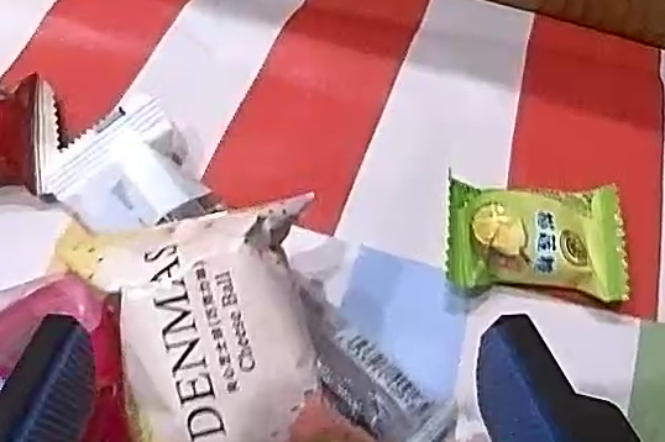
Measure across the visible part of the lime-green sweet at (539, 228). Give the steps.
Actual span ≈ 2.2 cm
Edges: (536, 289), (542, 190)
Apparent span = √((542 − 536)² + (289 − 190)²) = 99 px
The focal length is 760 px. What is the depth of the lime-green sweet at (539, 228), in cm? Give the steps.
Depth = focal length × actual span ÷ apparent span = 760 × 2.2 ÷ 99 = 16.9 cm
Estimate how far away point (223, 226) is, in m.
0.13
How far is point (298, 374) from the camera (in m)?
0.12
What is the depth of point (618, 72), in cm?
20.2
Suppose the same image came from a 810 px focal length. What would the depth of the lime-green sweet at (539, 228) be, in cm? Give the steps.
Depth = focal length × actual span ÷ apparent span = 810 × 2.2 ÷ 99 = 18.0 cm
